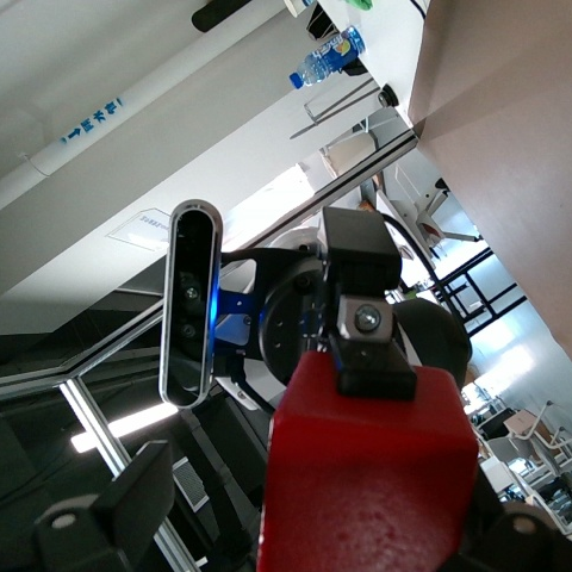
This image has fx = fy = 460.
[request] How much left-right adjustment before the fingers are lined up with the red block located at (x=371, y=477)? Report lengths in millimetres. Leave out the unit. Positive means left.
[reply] -17
